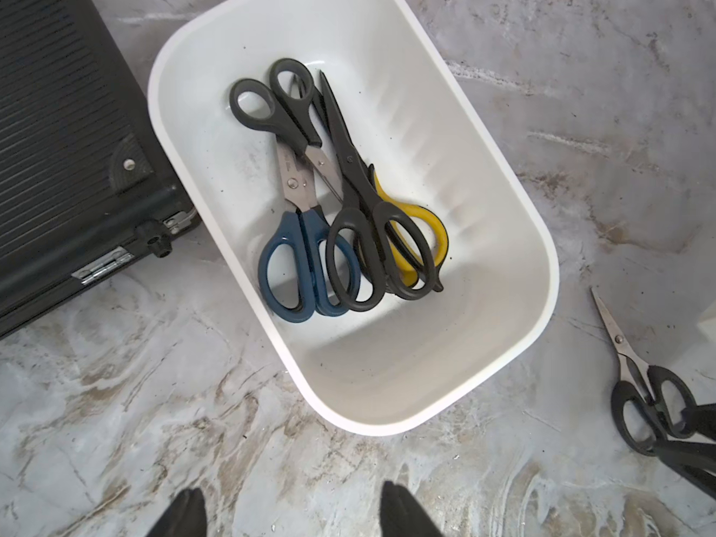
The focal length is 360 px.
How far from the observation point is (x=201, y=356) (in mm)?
229

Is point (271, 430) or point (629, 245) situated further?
point (629, 245)

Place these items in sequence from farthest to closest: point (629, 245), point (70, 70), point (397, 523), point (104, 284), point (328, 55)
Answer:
point (629, 245), point (328, 55), point (104, 284), point (70, 70), point (397, 523)

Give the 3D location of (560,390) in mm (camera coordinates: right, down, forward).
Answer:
(140, 83, 283)

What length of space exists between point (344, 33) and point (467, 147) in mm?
121

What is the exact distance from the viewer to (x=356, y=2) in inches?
9.60

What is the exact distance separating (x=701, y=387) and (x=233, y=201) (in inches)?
14.27

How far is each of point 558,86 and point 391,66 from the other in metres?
0.145

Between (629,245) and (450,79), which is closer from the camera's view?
(450,79)

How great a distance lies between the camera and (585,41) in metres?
0.339

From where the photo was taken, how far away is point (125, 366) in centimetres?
21.6

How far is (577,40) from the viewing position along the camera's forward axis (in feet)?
1.107

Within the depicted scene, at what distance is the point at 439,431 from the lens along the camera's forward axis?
258 mm

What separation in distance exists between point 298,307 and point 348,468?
0.352ft

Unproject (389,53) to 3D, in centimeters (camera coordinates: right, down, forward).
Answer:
(1.7, -13.3, 25.9)

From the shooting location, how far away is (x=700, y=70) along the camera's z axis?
1.173 ft

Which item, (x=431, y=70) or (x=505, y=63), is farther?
(x=505, y=63)

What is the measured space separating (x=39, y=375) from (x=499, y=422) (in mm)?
313

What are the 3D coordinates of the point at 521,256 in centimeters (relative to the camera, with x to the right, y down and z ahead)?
(9.4, -0.5, 23.9)

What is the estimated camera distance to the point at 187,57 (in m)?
0.208

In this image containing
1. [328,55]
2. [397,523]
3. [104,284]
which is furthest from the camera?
[328,55]

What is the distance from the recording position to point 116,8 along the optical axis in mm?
256

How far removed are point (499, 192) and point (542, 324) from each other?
0.074 m
